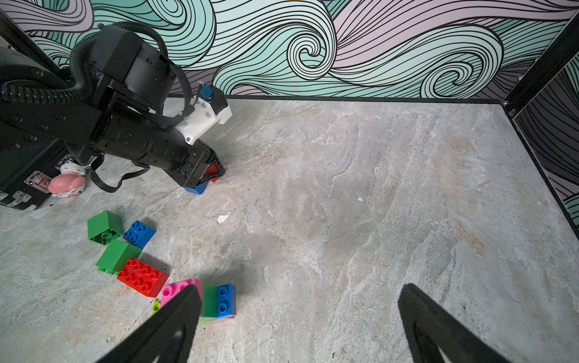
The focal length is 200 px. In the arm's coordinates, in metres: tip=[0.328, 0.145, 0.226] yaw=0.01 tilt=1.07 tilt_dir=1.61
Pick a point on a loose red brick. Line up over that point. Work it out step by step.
Loose red brick: at (142, 276)
Going straight down, the gripper lands at: (305, 319)
Offset right in the image ≈ -0.243 m
Offset up in the image ≈ 0.046 m
Image right, in the arm's axes = (cos(yaw), sin(yaw)) = (cos(0.01), sin(0.01)) = (1.000, 0.010)
Image up, in the arm's axes = (-sin(yaw), cos(yaw)) = (-0.010, 1.000)
Move = offset right * image right + offset up * image up = -0.243 * (1.000, 0.010) + 0.046 * (-0.010, 1.000) = (-0.243, 0.044) m
Target = tip + move = (0.328, 0.145) + (-0.243, 0.044) = (0.085, 0.189) m
Length of the move = sqrt((-0.243)^2 + 0.044^2) = 0.247 m
Lined up already (within 0.02 m)? 0.247 >= 0.02, so no
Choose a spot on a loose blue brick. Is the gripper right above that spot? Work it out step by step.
Loose blue brick: at (139, 233)
Going straight down, the gripper lands at: (305, 319)
Offset right in the image ≈ -0.275 m
Offset up in the image ≈ 0.109 m
Image right, in the arm's axes = (cos(yaw), sin(yaw)) = (cos(0.01), sin(0.01)) = (1.000, 0.010)
Image up, in the arm's axes = (-sin(yaw), cos(yaw)) = (-0.010, 1.000)
Move = offset right * image right + offset up * image up = -0.275 * (1.000, 0.010) + 0.109 * (-0.010, 1.000) = (-0.276, 0.106) m
Target = tip + move = (0.328, 0.145) + (-0.276, 0.106) = (0.052, 0.251) m
Length of the move = sqrt((-0.276)^2 + 0.106^2) = 0.296 m
Lined up (within 0.02 m)? 0.296 >= 0.02, so no
